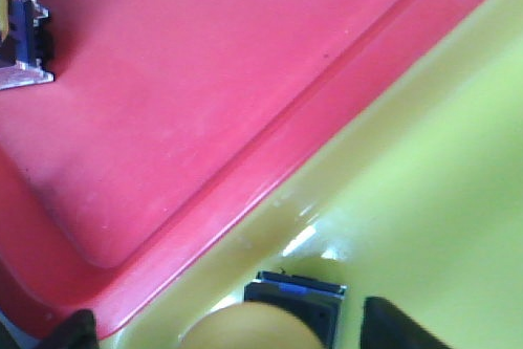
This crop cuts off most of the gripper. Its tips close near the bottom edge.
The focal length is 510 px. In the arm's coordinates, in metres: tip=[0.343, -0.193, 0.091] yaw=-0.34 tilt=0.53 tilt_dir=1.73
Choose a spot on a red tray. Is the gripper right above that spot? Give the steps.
Red tray: at (79, 189)
Spot straight below the gripper: (237, 345)
Error right in the image ≈ -0.085 m
Error up in the image ≈ 0.048 m
Image right, in the arm's axes = (cos(yaw), sin(yaw)) = (cos(-0.34), sin(-0.34)) = (0.943, -0.333)
Image up, in the arm's axes = (-sin(yaw), cos(yaw)) = (0.333, 0.943)
Move = error right × image right + error up × image up = -0.085 × (0.943, -0.333) + 0.048 × (0.333, 0.943) = (-0.064, 0.074) m
Target = tip + move = (0.343, -0.193) + (-0.064, 0.074) = (0.279, -0.119) m
Distance to move = √((-0.064)² + 0.074²) = 0.098 m
Lined up (within 0.02 m)? 0.098 ≥ 0.02, so no
